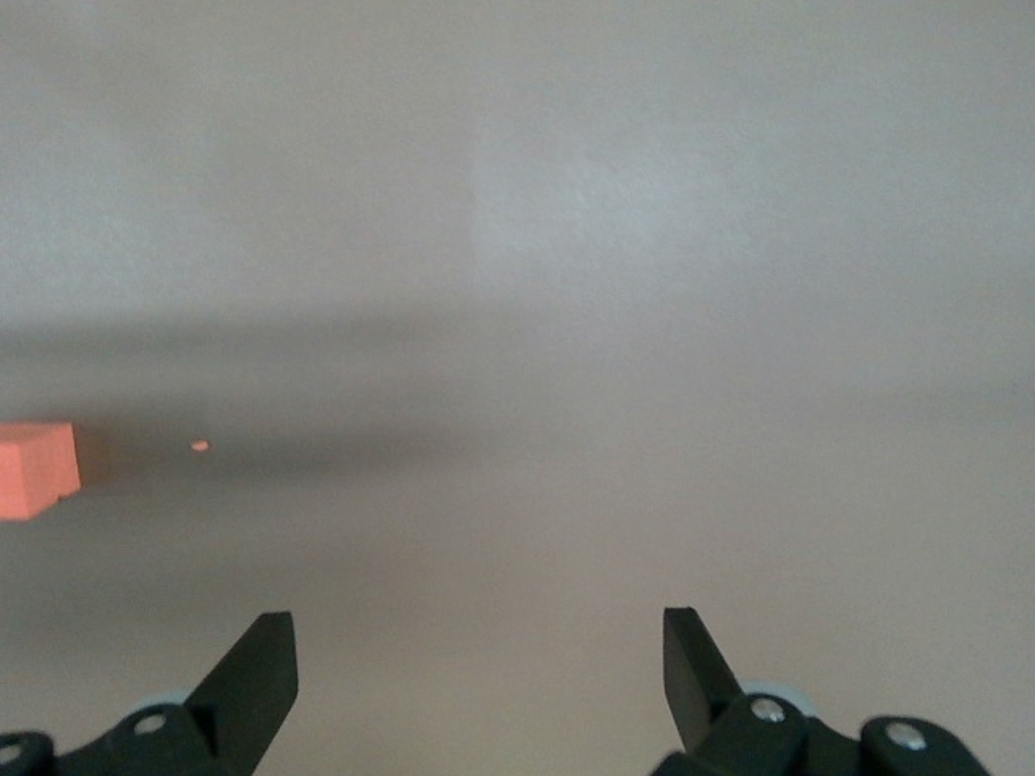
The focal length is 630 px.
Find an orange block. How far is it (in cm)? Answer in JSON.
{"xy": [38, 468], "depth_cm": 48.6}
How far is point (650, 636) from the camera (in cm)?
58.7
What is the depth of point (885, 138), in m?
0.498
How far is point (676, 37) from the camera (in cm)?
47.6
